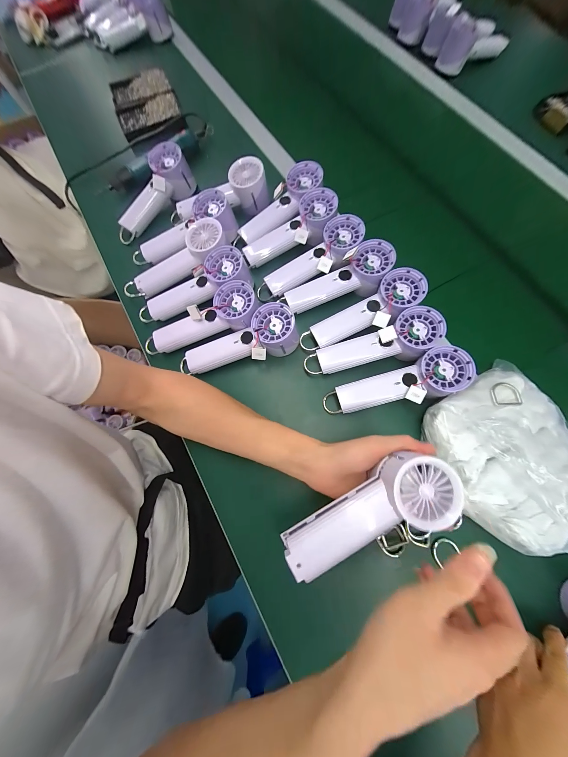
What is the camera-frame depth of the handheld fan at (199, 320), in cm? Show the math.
Edges: (145, 345), (258, 303)
True size across the line of sight ≈ 18.4 cm
Size in pixels = sqrt((258 - 145)^2 + (345 - 303)^2) = 121 px
Focal length ≈ 240 px
Distance = focal length * true size / size in pixels = 240 * 18.4 / 121 = 36.5 cm
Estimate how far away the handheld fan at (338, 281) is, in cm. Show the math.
Edges: (293, 314), (394, 248)
True size across the line of sight ≈ 19.6 cm
Size in pixels = sqrt((394 - 293)^2 + (314 - 248)^2) = 121 px
Distance = focal length * true size / size in pixels = 240 * 19.6 / 121 = 38.9 cm
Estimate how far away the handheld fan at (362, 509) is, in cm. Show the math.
Edges: (283, 545), (460, 477)
True size across the line of sight ≈ 18.3 cm
Size in pixels = sqrt((460 - 283)^2 + (545 - 477)^2) = 190 px
Distance = focal length * true size / size in pixels = 240 * 18.3 / 190 = 23.1 cm
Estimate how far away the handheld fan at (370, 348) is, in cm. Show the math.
Edges: (309, 375), (442, 315)
True size across the line of sight ≈ 21.4 cm
Size in pixels = sqrt((442 - 309)^2 + (375 - 315)^2) = 146 px
Distance = focal length * true size / size in pixels = 240 * 21.4 / 146 = 35.2 cm
